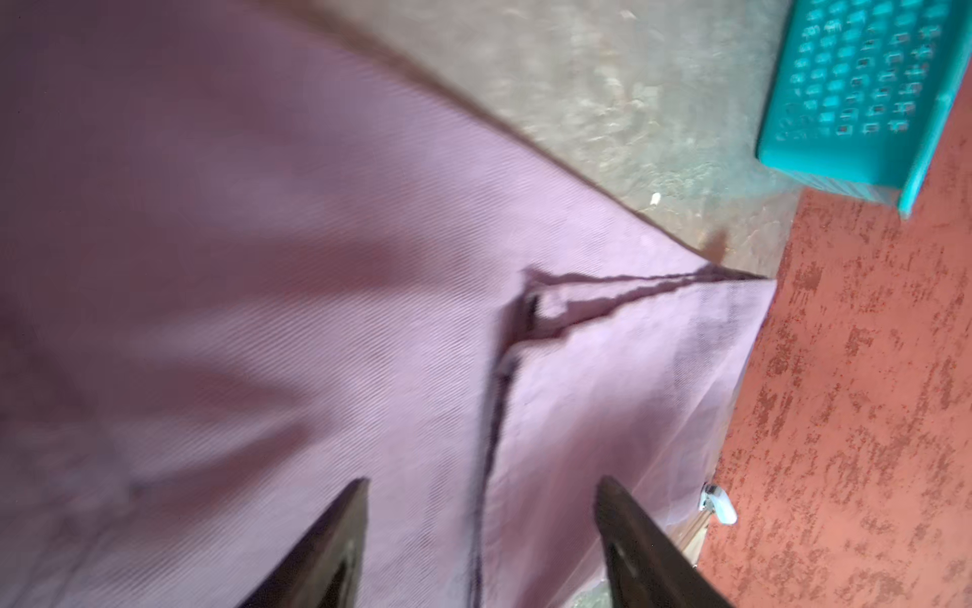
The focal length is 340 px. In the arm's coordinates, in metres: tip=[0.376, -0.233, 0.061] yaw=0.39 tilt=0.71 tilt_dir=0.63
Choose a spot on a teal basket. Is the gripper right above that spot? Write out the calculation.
Teal basket: at (876, 58)
Where the gripper would land: (399, 415)
Gap right in the image ≈ 0.353 m
Gap up in the image ≈ 0.160 m
Image right, in the arm's axes = (cos(yaw), sin(yaw)) = (cos(0.39), sin(0.39)) = (0.925, 0.380)
Image up, in the arm's axes = (-sin(yaw), cos(yaw)) = (-0.380, 0.925)
Move = gap right × image right + gap up × image up = 0.353 × (0.925, 0.380) + 0.160 × (-0.380, 0.925) = (0.266, 0.282) m
Target = tip + move = (0.376, -0.233) + (0.266, 0.282) = (0.642, 0.049) m
Distance to move = √(0.266² + 0.282²) = 0.388 m
Lined up (within 0.02 m)? 0.388 ≥ 0.02, so no
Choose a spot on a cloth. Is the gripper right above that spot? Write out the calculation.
Cloth: at (281, 239)
Where the gripper would land: (399, 415)
Gap right in the image ≈ -0.029 m
Gap up in the image ≈ 0.064 m
Image right, in the arm's axes = (cos(yaw), sin(yaw)) = (cos(0.39), sin(0.39)) = (0.925, 0.380)
Image up, in the arm's axes = (-sin(yaw), cos(yaw)) = (-0.380, 0.925)
Move = gap right × image right + gap up × image up = -0.029 × (0.925, 0.380) + 0.064 × (-0.380, 0.925) = (-0.051, 0.048) m
Target = tip + move = (0.376, -0.233) + (-0.051, 0.048) = (0.325, -0.185) m
Distance to move = √((-0.051)² + 0.048²) = 0.070 m
Lined up (within 0.02 m)? 0.070 ≥ 0.02, so no
